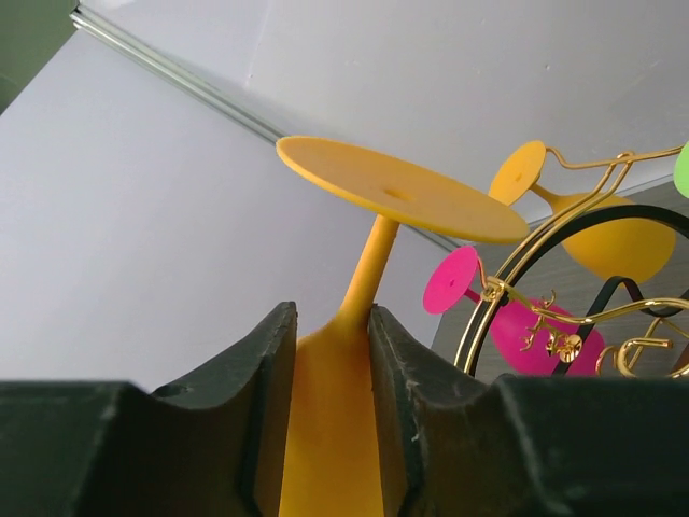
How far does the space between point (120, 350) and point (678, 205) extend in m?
0.882

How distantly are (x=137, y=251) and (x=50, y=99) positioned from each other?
32.3cm

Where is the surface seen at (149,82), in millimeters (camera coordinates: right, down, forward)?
(-382, -364, 843)

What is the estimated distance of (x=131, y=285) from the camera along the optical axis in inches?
30.32

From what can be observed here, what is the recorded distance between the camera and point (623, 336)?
0.514 meters

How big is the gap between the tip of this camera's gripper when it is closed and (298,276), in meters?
0.741

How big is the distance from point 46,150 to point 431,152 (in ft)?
2.287

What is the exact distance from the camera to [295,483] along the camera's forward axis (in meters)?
0.121

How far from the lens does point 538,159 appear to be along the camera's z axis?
38.7 cm

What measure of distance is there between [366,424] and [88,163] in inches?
32.93

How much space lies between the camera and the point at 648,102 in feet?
1.682

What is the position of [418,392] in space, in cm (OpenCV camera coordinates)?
(1.4, 2.2, 7.2)

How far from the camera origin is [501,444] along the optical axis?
3.5 cm

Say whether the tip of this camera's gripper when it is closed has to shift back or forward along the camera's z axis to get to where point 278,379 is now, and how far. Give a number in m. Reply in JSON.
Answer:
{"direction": "back", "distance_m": 0.054}

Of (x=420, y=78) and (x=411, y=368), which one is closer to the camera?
(x=411, y=368)

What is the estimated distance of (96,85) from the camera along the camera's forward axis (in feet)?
2.646

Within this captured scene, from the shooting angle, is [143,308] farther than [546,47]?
Yes

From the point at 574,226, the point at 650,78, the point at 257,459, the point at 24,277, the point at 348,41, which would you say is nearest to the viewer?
the point at 257,459

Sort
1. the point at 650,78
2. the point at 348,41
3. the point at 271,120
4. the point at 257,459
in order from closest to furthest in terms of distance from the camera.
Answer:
the point at 257,459
the point at 650,78
the point at 348,41
the point at 271,120

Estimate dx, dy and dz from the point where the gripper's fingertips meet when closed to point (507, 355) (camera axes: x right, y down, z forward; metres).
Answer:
(0.169, 0.074, 0.266)

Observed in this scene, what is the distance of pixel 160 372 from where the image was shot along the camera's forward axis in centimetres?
76.3

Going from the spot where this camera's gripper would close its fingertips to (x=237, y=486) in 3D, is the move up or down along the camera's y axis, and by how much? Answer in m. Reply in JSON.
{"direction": "down", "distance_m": 0.017}

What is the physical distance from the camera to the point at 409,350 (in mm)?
99

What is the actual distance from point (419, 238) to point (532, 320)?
2.030 feet

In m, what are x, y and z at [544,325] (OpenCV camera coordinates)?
(0.153, 0.047, 0.313)

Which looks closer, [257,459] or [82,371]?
[257,459]

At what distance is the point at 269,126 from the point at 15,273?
53.9cm
